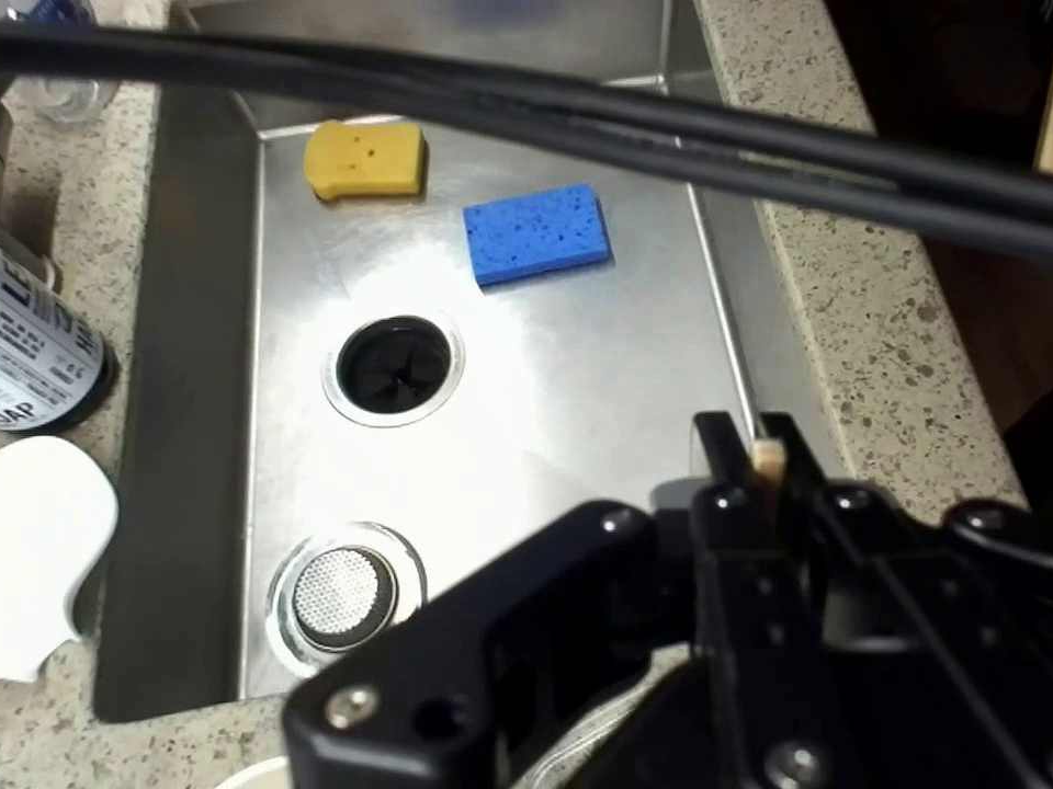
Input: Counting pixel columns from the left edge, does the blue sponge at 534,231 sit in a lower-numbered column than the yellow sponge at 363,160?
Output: No.
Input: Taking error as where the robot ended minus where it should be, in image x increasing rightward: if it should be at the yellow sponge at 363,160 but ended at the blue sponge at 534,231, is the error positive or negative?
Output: Positive.
